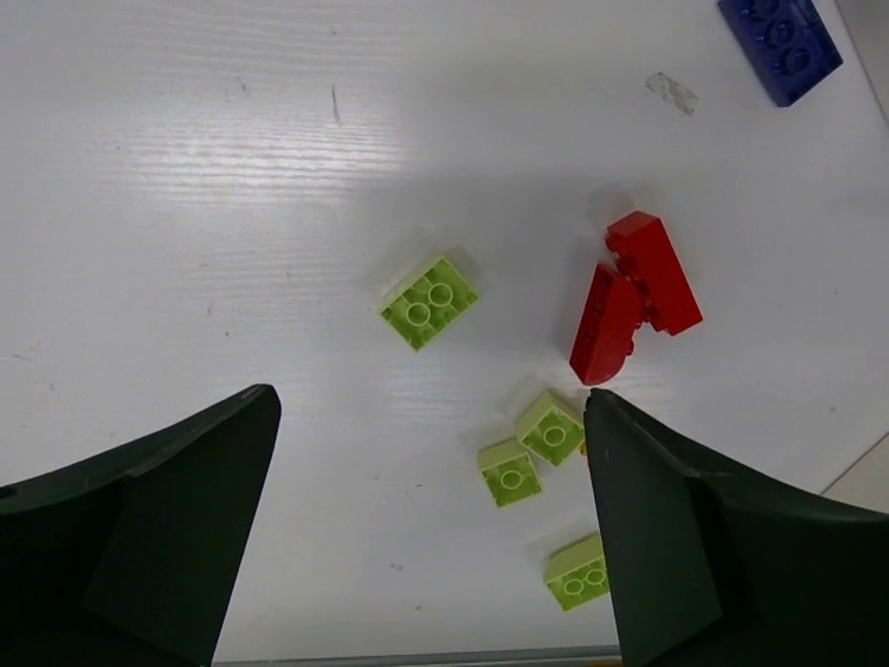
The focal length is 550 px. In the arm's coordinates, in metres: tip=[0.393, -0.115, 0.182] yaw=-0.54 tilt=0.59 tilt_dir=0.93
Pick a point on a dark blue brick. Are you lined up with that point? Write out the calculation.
Dark blue brick: at (782, 35)
Spot straight below the gripper: (416, 287)
Offset right in the image ~ 0.182 m
Offset up in the image ~ 0.124 m
Image right, in the arm's axes = (cos(yaw), sin(yaw)) = (cos(-0.54), sin(-0.54)) = (0.858, -0.514)
Image up, in the arm's axes = (-sin(yaw), cos(yaw)) = (0.514, 0.858)
Move = offset right * image right + offset up * image up = 0.182 * (0.858, -0.514) + 0.124 * (0.514, 0.858) = (0.220, 0.013) m
New position = tip + move = (0.393, -0.115) + (0.220, 0.013) = (0.613, -0.102) m
Length of the move = sqrt(0.220**2 + 0.013**2) = 0.220 m
Lined up (within 0.02 m)? 0.220 >= 0.02, so no
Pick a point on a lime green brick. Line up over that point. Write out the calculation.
Lime green brick: at (439, 295)
Spot straight below the gripper: (416, 287)
Offset right in the image ~ 0.013 m
Offset up in the image ~ -0.005 m
Image right, in the arm's axes = (cos(yaw), sin(yaw)) = (cos(-0.54), sin(-0.54)) = (0.858, -0.514)
Image up, in the arm's axes = (-sin(yaw), cos(yaw)) = (0.514, 0.858)
Move = offset right * image right + offset up * image up = 0.013 * (0.858, -0.514) + (-0.005) * (0.514, 0.858) = (0.009, -0.011) m
New position = tip + move = (0.393, -0.115) + (0.009, -0.011) = (0.402, -0.126) m
Length of the move = sqrt(0.009**2 + (-0.011)**2) = 0.014 m
Lined up before moving (within 0.02 m)? 0.014 < 0.02, so yes
